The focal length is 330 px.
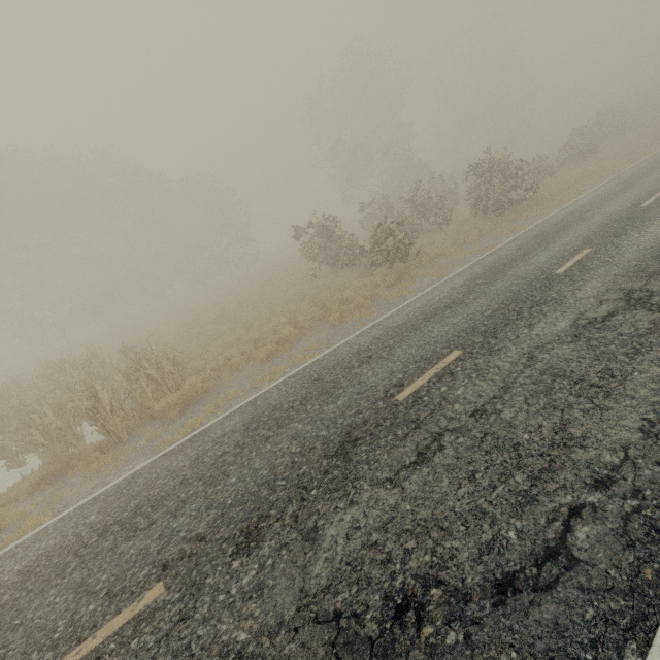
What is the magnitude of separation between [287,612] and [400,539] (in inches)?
51.4

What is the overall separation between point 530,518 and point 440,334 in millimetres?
4569

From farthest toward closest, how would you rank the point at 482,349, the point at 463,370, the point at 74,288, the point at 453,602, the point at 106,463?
the point at 74,288
the point at 106,463
the point at 482,349
the point at 463,370
the point at 453,602

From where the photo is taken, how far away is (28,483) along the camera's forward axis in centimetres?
781

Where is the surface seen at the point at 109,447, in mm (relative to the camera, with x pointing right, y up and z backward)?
(-5760, -3062, -8633)

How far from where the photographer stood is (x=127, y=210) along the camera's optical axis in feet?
101

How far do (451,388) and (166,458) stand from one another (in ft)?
19.1

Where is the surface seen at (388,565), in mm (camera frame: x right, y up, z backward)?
(582, -2354, -3297)

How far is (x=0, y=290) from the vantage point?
31.4 metres

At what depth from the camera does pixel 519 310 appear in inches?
283

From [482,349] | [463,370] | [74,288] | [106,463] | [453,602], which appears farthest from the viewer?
[74,288]

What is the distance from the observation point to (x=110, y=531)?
5223 millimetres

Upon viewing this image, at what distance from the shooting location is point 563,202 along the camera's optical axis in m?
16.4

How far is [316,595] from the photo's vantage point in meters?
3.26

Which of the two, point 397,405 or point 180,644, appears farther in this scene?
point 397,405

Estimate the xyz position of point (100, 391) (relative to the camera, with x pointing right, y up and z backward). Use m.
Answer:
(-5.93, -1.58, -8.52)

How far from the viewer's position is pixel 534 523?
3219 millimetres

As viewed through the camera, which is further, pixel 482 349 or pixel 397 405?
pixel 482 349

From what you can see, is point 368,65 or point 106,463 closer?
point 106,463

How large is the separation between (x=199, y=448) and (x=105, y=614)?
9.78 feet
